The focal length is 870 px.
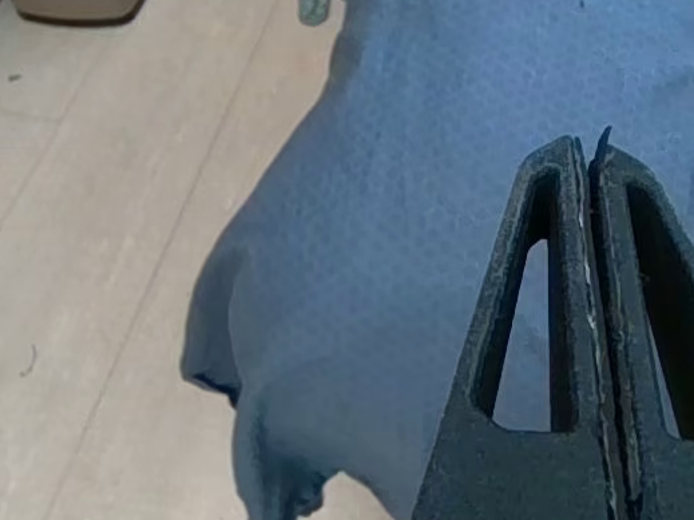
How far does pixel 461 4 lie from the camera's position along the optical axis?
14.61 inches

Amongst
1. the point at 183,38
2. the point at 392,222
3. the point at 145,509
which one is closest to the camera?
the point at 392,222

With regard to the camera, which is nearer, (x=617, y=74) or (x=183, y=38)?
(x=617, y=74)

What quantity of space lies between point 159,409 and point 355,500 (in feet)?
0.77

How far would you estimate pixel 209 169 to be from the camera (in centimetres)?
114.7

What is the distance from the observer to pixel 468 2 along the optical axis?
372 mm

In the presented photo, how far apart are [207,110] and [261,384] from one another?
890mm

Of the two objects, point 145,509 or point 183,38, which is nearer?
point 145,509

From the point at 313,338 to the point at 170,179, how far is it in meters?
0.84

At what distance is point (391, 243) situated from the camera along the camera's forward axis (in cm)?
33.2

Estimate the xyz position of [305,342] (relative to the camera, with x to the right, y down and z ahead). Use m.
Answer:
(-0.014, 0.031, 0.339)

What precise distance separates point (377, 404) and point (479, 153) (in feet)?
0.34

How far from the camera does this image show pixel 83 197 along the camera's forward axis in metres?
1.15

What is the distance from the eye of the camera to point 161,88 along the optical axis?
48.11 inches

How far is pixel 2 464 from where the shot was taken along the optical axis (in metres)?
0.99

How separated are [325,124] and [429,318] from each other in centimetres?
8.9

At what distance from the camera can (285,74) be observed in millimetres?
1214

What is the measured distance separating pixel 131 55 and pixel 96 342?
17.05 inches

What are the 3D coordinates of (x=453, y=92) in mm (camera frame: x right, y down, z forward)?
(44, -68, 349)

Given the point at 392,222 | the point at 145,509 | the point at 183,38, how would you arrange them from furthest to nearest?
the point at 183,38 > the point at 145,509 > the point at 392,222

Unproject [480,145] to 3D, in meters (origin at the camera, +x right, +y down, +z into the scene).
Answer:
(0.053, -0.046, 0.339)

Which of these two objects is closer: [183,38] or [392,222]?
[392,222]

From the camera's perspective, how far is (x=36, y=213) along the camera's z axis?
114.0cm
